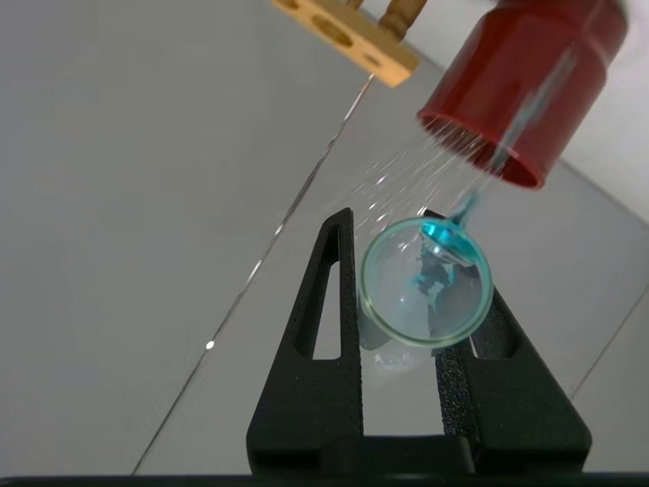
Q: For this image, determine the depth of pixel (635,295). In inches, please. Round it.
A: 20 inches.
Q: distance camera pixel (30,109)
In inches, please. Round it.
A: 15 inches.
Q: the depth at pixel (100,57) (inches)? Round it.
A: 15 inches.
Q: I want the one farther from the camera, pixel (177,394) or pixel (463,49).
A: Pixel (177,394).
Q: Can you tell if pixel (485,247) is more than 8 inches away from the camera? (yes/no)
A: Yes.
